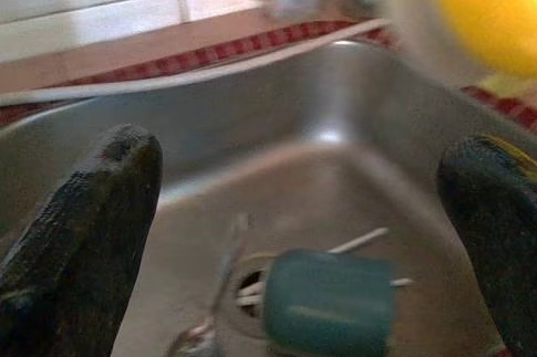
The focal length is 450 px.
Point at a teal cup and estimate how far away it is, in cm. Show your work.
Position in the image: (328, 302)
Edges: (264, 296), (392, 320)
Size in the image = √((392 − 264)² + (320 − 296)²) = 130 px
True size ≈ 9.1 cm
Distance = focal length × true size / size in the image = 450 × 9.1 / 130 = 31.5 cm
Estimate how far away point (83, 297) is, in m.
0.065
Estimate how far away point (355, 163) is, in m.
0.502
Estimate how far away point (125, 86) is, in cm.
37.3
